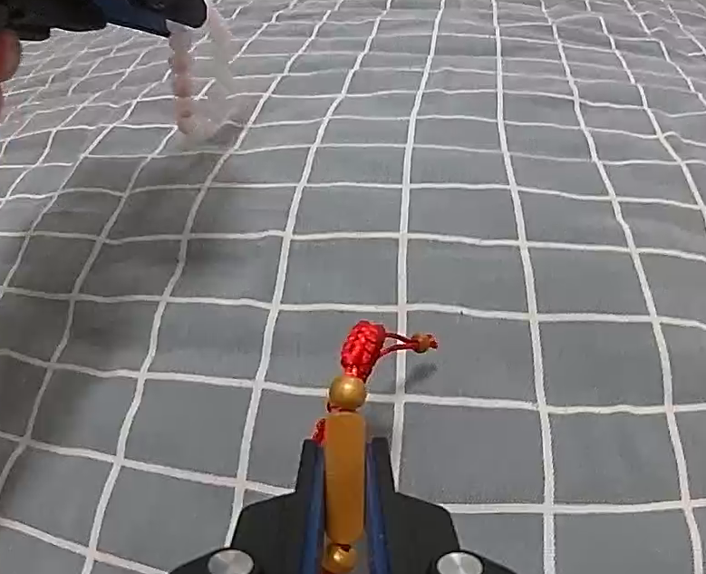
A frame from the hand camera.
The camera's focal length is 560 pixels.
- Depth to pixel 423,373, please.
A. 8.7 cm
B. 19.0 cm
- B.
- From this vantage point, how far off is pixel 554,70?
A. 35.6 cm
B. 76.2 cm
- A.
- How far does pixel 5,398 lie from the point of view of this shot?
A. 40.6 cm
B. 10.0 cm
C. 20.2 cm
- C.
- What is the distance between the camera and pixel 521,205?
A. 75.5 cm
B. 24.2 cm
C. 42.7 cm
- B.
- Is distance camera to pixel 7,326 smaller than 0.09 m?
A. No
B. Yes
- A.
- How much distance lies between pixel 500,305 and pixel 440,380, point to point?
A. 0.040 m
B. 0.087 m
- A.
